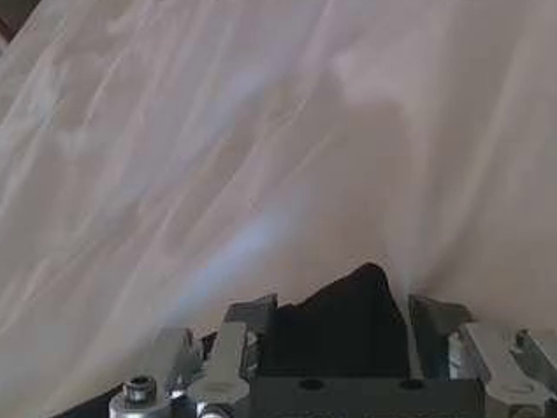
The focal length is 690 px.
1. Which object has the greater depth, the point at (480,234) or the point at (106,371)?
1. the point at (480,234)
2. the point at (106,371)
2
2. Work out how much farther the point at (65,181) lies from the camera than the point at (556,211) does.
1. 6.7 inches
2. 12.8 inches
2
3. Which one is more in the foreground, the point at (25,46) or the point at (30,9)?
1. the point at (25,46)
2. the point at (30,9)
1
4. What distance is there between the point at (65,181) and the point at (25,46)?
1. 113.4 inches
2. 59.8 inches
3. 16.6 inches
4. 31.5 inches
4
